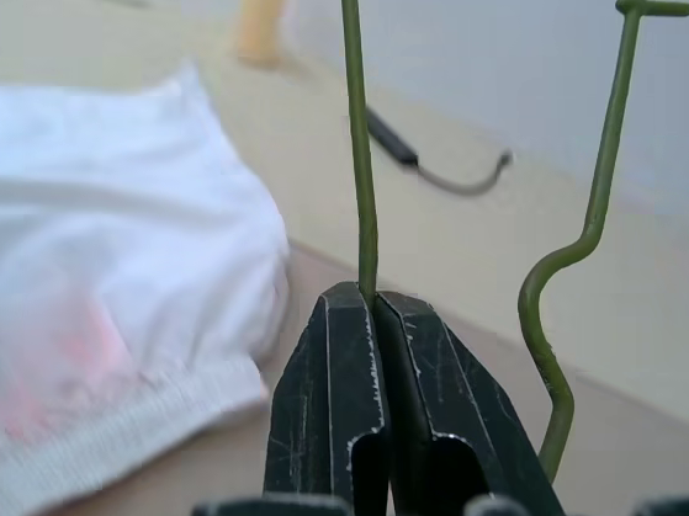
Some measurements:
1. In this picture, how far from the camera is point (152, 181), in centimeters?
35.0
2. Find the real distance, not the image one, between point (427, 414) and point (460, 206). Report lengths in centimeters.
46.5
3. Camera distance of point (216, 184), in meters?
0.380
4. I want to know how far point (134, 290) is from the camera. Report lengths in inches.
10.6
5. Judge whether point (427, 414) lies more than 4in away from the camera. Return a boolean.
false
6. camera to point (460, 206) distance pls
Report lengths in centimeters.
50.7
